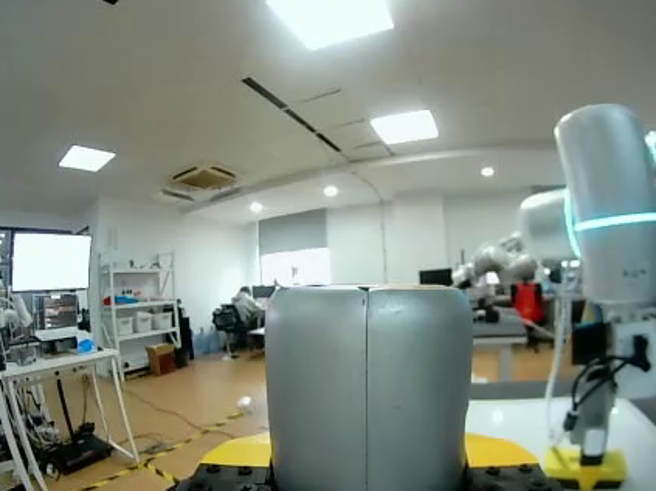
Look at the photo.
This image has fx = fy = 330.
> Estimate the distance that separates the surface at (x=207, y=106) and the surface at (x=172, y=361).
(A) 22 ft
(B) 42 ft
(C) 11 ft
C
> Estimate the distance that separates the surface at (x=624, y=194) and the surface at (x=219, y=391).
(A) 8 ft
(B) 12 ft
B
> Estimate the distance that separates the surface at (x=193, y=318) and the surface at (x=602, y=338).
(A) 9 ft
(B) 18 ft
B
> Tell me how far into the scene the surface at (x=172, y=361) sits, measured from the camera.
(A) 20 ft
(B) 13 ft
B
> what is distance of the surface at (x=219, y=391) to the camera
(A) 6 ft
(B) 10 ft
B
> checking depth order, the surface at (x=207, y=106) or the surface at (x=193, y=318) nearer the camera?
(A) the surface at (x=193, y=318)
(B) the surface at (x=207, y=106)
B
